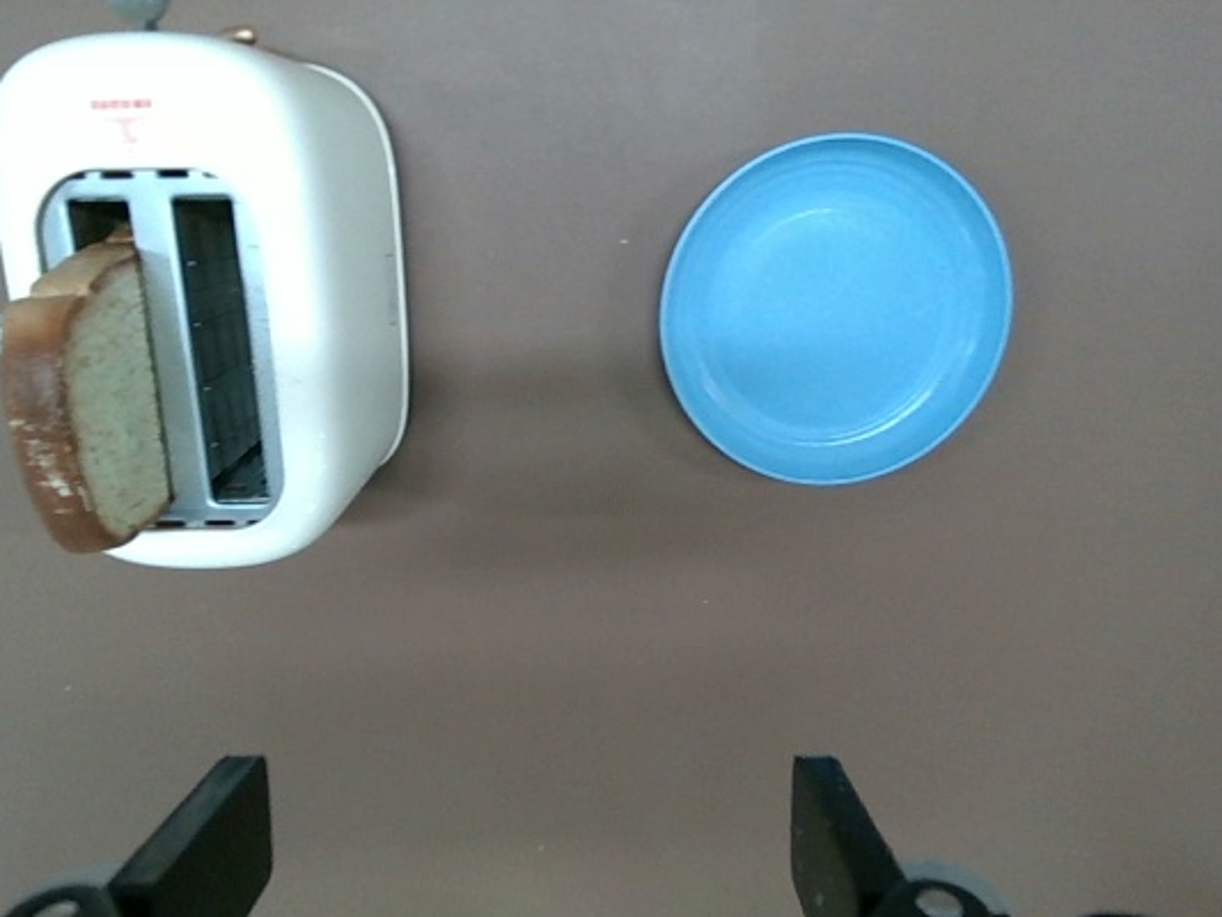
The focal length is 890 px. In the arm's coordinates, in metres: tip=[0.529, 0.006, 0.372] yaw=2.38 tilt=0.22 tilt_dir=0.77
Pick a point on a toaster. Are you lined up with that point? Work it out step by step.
Toaster: at (244, 159)
Spot straight below the gripper: (576, 348)
Gap right in the picture ≈ -0.123 m
Gap up in the picture ≈ 0.110 m
Picture right, in the arm's axes = (cos(yaw), sin(yaw)) = (cos(2.38), sin(2.38)) = (-0.724, 0.690)
Picture up, in the arm's axes = (-sin(yaw), cos(yaw)) = (-0.690, -0.724)
Move = gap right * picture right + gap up * picture up = -0.123 * (-0.724, 0.690) + 0.110 * (-0.690, -0.724) = (0.013, -0.165) m
Target = tip + move = (0.529, 0.006) + (0.013, -0.165) = (0.542, -0.159) m
Length of the move = sqrt(0.013^2 + (-0.165)^2) = 0.166 m
Lined up (within 0.02 m)? 0.166 >= 0.02, so no
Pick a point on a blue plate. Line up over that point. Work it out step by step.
Blue plate: at (835, 315)
Spot straight below the gripper: (576, 348)
Gap right in the picture ≈ 0.152 m
Gap up in the picture ≈ 0.018 m
Picture right, in the arm's axes = (cos(yaw), sin(yaw)) = (cos(2.38), sin(2.38)) = (-0.724, 0.690)
Picture up, in the arm's axes = (-sin(yaw), cos(yaw)) = (-0.690, -0.724)
Move = gap right * picture right + gap up * picture up = 0.152 * (-0.724, 0.690) + 0.018 * (-0.690, -0.724) = (-0.122, 0.092) m
Target = tip + move = (0.529, 0.006) + (-0.122, 0.092) = (0.407, 0.098) m
Length of the move = sqrt((-0.122)^2 + 0.092^2) = 0.153 m
Lined up to begin with (within 0.02 m)? 0.153 >= 0.02, so no
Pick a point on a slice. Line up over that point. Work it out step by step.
Slice: at (81, 388)
Spot straight below the gripper: (576, 348)
Gap right in the picture ≈ -0.166 m
Gap up in the picture ≈ 0.035 m (as if seen from straight overhead; perspective puts the point's pixel below the landing spot)
Picture right, in the arm's axes = (cos(yaw), sin(yaw)) = (cos(2.38), sin(2.38)) = (-0.724, 0.690)
Picture up, in the arm's axes = (-sin(yaw), cos(yaw)) = (-0.690, -0.724)
Move = gap right * picture right + gap up * picture up = -0.166 * (-0.724, 0.690) + 0.035 * (-0.690, -0.724) = (0.096, -0.140) m
Target = tip + move = (0.529, 0.006) + (0.096, -0.140) = (0.625, -0.134) m
Length of the move = sqrt(0.096^2 + (-0.140)^2) = 0.170 m
Lined up to begin with (within 0.02 m)? 0.170 >= 0.02, so no
